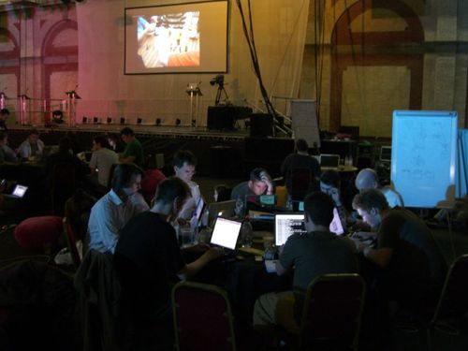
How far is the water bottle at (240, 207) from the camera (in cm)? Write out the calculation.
Edges: (240, 197), (238, 217)
True span ≈ 18.9 cm
Span in the image = √((240 − 238)² + (217 − 197)²) = 20 px
Focal length ≈ 510 px
Distance from the camera = focal length × true span ÷ span in the image = 510 × 18.9 ÷ 20 = 481.9 cm
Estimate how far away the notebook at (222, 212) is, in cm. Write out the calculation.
Edges: (208, 213), (234, 213)
True span ≈ 22.8 cm
Span in the image = 234 − 208 = 26 px
Distance from the camera = focal length × true span ÷ span in the image = 510 × 22.8 ÷ 26 = 447.2 cm
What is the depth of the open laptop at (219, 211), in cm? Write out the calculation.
Edges: (207, 214), (234, 214)
True span ≈ 23.0 cm
Span in the image = 234 − 207 = 27 px
Distance from the camera = focal length × true span ÷ span in the image = 510 × 23.0 ÷ 27 = 434.4 cm
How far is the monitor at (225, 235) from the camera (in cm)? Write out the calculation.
Edges: (229, 219), (222, 247)
True span ≈ 21.3 cm
Span in the image = √((229 − 222)² + (247 − 219)²) = 29 px
Distance from the camera = focal length × true span ÷ span in the image = 510 × 21.3 ÷ 29 = 374.6 cm
